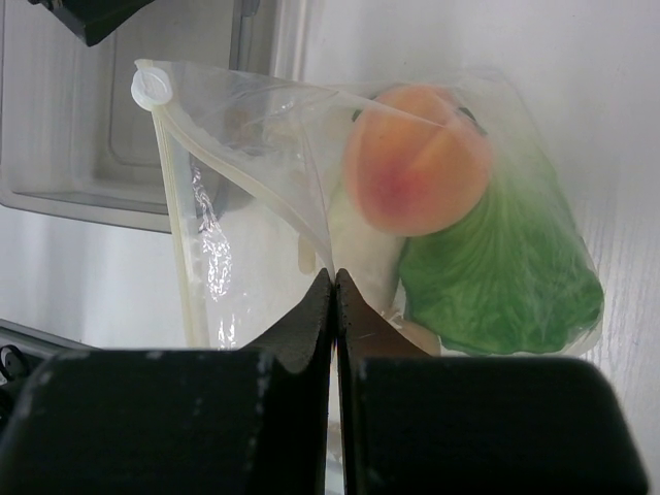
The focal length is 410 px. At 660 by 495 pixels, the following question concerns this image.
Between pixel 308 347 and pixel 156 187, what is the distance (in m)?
0.428

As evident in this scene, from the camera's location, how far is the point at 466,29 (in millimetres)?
335

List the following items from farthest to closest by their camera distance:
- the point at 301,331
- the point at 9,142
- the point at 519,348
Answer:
the point at 9,142, the point at 519,348, the point at 301,331

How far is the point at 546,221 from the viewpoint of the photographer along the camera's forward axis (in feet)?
0.872

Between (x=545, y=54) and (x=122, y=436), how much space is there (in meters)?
0.377

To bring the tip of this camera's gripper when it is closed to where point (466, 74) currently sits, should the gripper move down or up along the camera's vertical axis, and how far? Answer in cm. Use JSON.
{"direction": "up", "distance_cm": 15.9}

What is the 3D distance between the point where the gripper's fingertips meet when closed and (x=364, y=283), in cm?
12.7

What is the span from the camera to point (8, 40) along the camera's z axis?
46.1 centimetres

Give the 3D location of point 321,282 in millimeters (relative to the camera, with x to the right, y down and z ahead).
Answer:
(-4, 13, 138)

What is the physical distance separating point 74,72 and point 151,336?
1.086ft

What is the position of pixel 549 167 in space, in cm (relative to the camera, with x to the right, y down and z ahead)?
(16.6, -5.9, 30.0)

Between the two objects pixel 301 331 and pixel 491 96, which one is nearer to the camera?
pixel 301 331

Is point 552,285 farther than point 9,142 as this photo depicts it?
No

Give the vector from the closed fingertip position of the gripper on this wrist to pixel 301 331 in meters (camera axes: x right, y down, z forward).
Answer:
(-0.006, 0.003, -0.057)

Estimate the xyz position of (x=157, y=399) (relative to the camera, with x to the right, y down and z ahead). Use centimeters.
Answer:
(-1.4, 1.2, 3.1)

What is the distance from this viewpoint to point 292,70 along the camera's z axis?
1.288 ft

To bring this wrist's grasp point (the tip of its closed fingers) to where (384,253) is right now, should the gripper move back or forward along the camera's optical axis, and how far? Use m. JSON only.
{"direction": "forward", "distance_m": 0.123}

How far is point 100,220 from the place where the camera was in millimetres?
484

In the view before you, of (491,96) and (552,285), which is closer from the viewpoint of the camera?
(552,285)

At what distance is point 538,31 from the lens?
1.028 feet

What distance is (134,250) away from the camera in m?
0.465

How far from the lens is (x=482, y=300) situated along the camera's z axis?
0.241m

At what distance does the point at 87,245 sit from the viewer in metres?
0.492

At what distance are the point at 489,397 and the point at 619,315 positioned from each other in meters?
0.326

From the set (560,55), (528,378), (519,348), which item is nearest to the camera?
(528,378)

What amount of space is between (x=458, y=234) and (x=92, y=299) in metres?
0.455

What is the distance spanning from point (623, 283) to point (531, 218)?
96 millimetres
